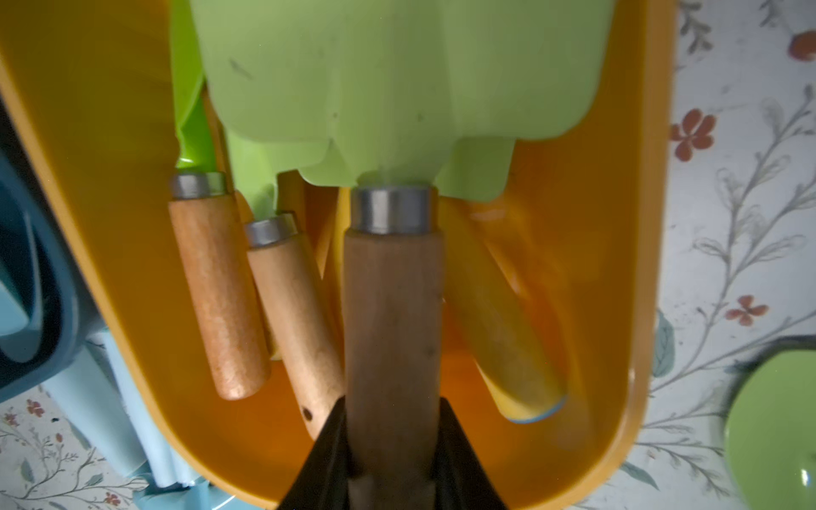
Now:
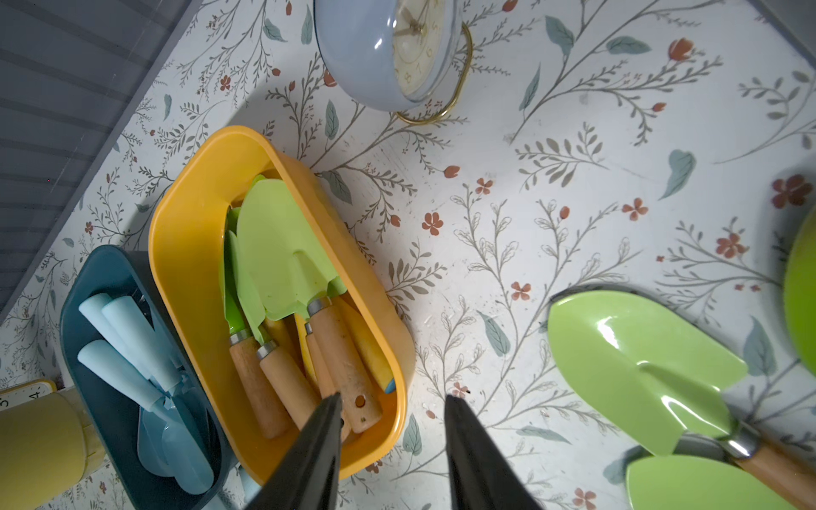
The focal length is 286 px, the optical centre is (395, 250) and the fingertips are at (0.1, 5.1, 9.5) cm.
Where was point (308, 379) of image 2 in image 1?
[339, 330]
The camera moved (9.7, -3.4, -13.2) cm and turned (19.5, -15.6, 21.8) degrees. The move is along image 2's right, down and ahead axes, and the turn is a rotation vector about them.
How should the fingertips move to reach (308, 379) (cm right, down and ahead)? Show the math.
In image 1: (339, 330)
Lens distortion: small
With the camera's turn undone = (339, 330) rotated by (-19.5, 15.6, -21.8) degrees = (474, 452)
Disparity in x = 474 - 308 = 166 px
Pixels from centre = 474 - 395 = 79 px
Depth = (focal length · move right - pixels from centre · move ahead) / disparity = (286 · 9.7 - 79 · (-13.2)) / 166 = (2774.2 - (-1042.8)) / 166 = 3817 / 166 = 23.0 cm
Right of the camera ≈ -7.0 cm
Down from the camera ≈ 9.7 cm
Offset = (right, down, depth) - fingertips = (-7.0, 9.7, 23.0) - (0.1, 5.1, 9.5) = (-7.1, 4.6, 13.5) cm
Would closing now pinch that exact spot? no
